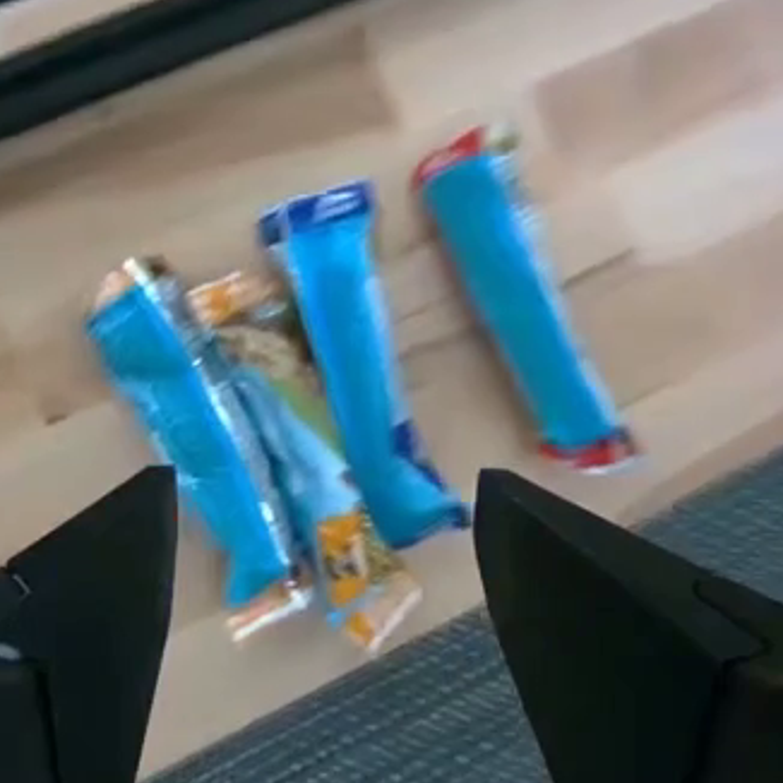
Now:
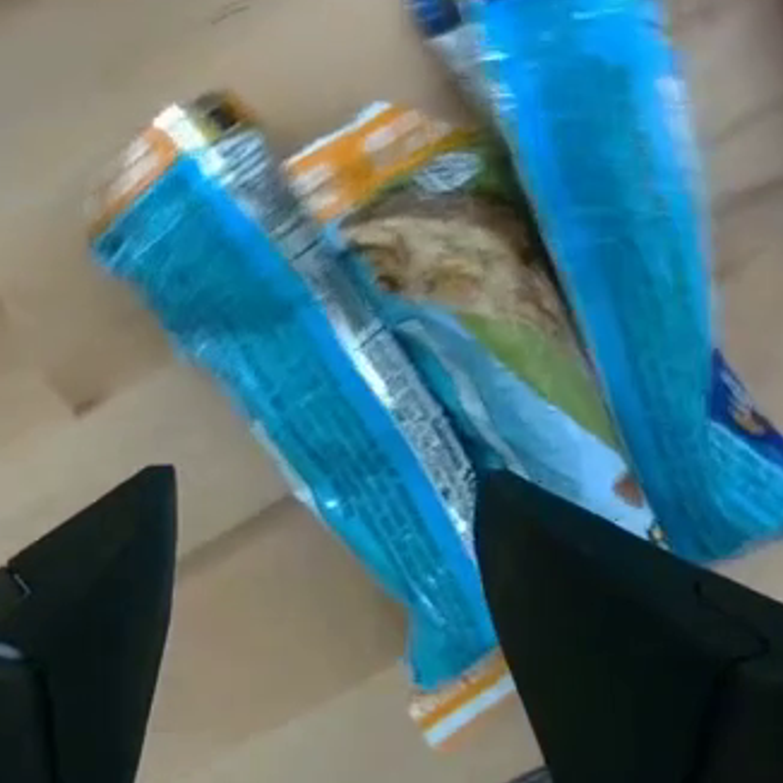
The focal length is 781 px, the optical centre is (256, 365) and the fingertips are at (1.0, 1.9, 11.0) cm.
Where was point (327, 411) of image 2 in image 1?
[195, 427]
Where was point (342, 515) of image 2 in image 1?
[196, 490]
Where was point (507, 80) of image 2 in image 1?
[300, 271]
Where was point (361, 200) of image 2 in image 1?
[222, 316]
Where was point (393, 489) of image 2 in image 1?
[227, 476]
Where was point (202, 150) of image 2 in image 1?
[146, 282]
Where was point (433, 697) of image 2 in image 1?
[243, 614]
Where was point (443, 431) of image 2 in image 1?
[256, 444]
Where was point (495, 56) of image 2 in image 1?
[295, 259]
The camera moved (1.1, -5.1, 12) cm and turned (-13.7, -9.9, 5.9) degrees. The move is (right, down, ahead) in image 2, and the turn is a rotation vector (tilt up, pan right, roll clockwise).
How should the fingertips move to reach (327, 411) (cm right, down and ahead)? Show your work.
Same point in image 1: (195, 427)
Lens distortion: small
With the camera's turn undone = (195, 427) rotated by (13.7, 9.9, -5.9) degrees = (328, 238)
Parallax in y = 238 - 411 = -173 px
Pixels from centre = 238 - 365 = -127 px
Depth = (focal length × move down - pixels from centre × move ahead) / parallax = (781 × (-5.1) - (-127) × 12) / (-173) = (-3983.1 - (-1524)) / (-173) = -2459.1 / (-173) = 14.2 cm
Right of the camera = (x - centre x) × depth / focal length = (327 - 256) × 14.2 / 781 = 1.3 cm
Down from the camera = (y - centre y) × depth / focal length = (411 - 365) × 14.2 / 781 = 0.8 cm
Offset = (right, down, depth) - fingertips = (1.3, 0.8, 14.2) - (1.0, 1.9, 11.0) = (0.3, -1.1, 3.2) cm
Is that point where the fingertips would close? no
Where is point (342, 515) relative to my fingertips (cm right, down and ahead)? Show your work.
Same point in image 1: (196, 490)
Lens distortion: small
With the camera's turn undone = (196, 490) rotated by (13.7, 9.9, -5.9) degrees = (335, 300)
Parallax in y = 300 - 515 = -215 px
Pixels from centre = 300 - 365 = -65 px
Depth = (focal length × move down - pixels from centre × move ahead) / parallax = (781 × (-5.1) - (-65) × 12) / (-215) = (-3983.1 - (-780)) / (-215) = -3203.1 / (-215) = 14.9 cm
Right of the camera = (x - centre x) × depth / focal length = (342 - 256) × 14.9 / 781 = 1.6 cm
Down from the camera = (y - centre y) × depth / focal length = (515 - 365) × 14.9 / 781 = 2.9 cm
Offset = (right, down, depth) - fingertips = (1.6, 2.9, 14.9) - (1.0, 1.9, 11.0) = (0.6, 1.0, 3.9) cm
Is that point where the fingertips would close? no
